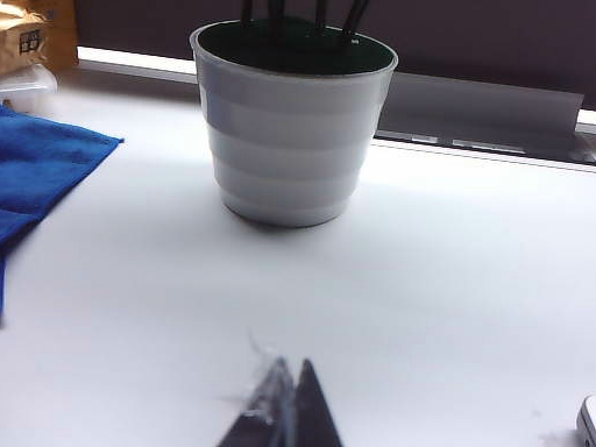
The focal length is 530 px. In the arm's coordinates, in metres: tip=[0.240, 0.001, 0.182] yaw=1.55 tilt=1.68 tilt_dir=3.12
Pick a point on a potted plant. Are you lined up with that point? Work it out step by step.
Potted plant: pixel (295, 86)
Where the gripper would land, going straight down: below the image
Error right in the image ≈ -0.022 m
Error up in the image ≈ 0.266 m
Image right, in the arm's axes = (cos(yaw), sin(yaw)) = (cos(1.55), sin(1.55)) = (0.021, 1.000)
Image up, in the arm's axes = (-sin(yaw), cos(yaw)) = (-1.000, 0.021)
Move = error right × image right + error up × image up = -0.022 × (0.021, 1.000) + 0.266 × (-1.000, 0.021) = (-0.266, -0.016) m
Target = tip + move = (0.240, 0.001) + (-0.266, -0.016) = (-0.026, -0.015) m
Length of the move = √((-0.266)² + (-0.016)²) = 0.266 m
Lined up (within 0.02 m)? 0.266 ≥ 0.02, so no
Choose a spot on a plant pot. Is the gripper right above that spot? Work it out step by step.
Plant pot: pixel (290, 135)
Where the gripper would land, going straight down: below the image
Error right in the image ≈ -0.024 m
Error up in the image ≈ 0.275 m
Image right, in the arm's axes = (cos(yaw), sin(yaw)) = (cos(1.55), sin(1.55)) = (0.021, 1.000)
Image up, in the arm's axes = (-sin(yaw), cos(yaw)) = (-1.000, 0.021)
Move = error right × image right + error up × image up = -0.024 × (0.021, 1.000) + 0.275 × (-1.000, 0.021) = (-0.276, -0.018) m
Target = tip + move = (0.240, 0.001) + (-0.276, -0.018) = (-0.036, -0.017) m
Length of the move = √((-0.276)² + (-0.018)²) = 0.277 m
Lined up (within 0.02 m)? 0.277 ≥ 0.02, so no
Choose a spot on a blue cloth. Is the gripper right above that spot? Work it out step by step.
Blue cloth: pixel (21, 161)
Where the gripper would land, going straight down: below the image
Error right in the image ≈ -0.257 m
Error up in the image ≈ 0.347 m
Image right, in the arm's axes = (cos(yaw), sin(yaw)) = (cos(1.55), sin(1.55)) = (0.021, 1.000)
Image up, in the arm's axes = (-sin(yaw), cos(yaw)) = (-1.000, 0.021)
Move = error right × image right + error up × image up = -0.257 × (0.021, 1.000) + 0.347 × (-1.000, 0.021) = (-0.352, -0.250) m
Target = tip + move = (0.240, 0.001) + (-0.352, -0.250) = (-0.112, -0.249) m
Length of the move = √((-0.352)² + (-0.250)²) = 0.432 m
Lined up (within 0.02 m)? 0.432 ≥ 0.02, so no
